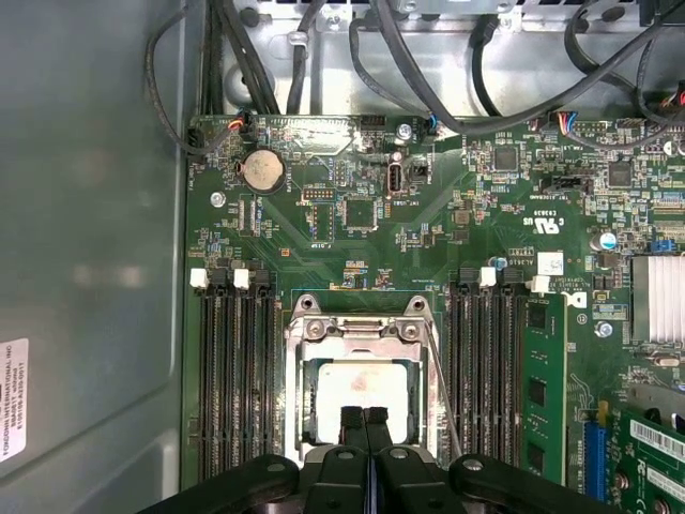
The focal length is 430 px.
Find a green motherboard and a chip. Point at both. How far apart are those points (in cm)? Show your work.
Green motherboard: at (519, 227), depth ~ 21.3 cm
Chip: at (505, 155), depth ~ 21.4 cm
Difference across the image ~ 3.7 cm
Depth difference = 21.4 - 21.3 = 0.1 cm
Total distance = sqrt(difference across the image**2 + depth difference**2) = sqrt(3.7**2 + 0.1**2) = 3.7 cm
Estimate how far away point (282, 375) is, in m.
0.211
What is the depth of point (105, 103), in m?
0.148
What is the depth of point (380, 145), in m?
0.216
